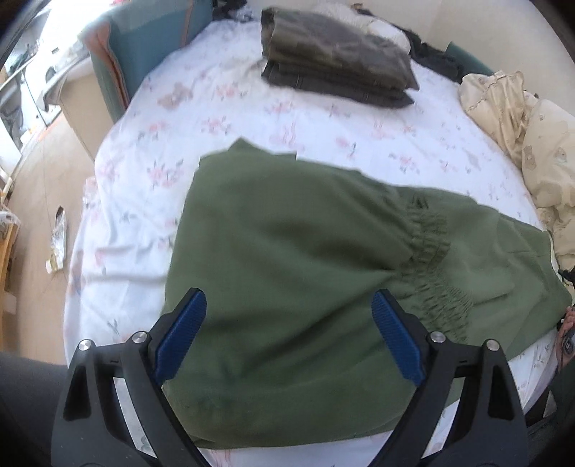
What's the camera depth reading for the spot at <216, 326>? About 5.0 in.
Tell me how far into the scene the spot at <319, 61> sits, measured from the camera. It's 10.9 in away.
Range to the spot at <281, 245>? I'd say 5.8 in.
